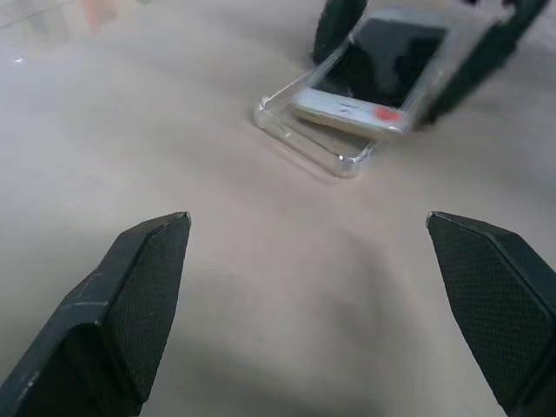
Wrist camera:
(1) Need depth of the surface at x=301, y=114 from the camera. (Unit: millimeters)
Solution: It's about 170 millimeters away.
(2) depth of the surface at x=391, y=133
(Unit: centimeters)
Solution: Approximately 15.6 centimeters.
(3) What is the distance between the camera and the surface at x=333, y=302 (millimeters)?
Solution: The camera is 110 millimeters from the surface at x=333, y=302.
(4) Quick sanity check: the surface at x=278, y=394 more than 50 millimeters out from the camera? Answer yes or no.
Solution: Yes.
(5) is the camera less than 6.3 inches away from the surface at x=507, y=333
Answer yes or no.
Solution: Yes.
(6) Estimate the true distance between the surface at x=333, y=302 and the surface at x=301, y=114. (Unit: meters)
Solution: approx 0.098 meters
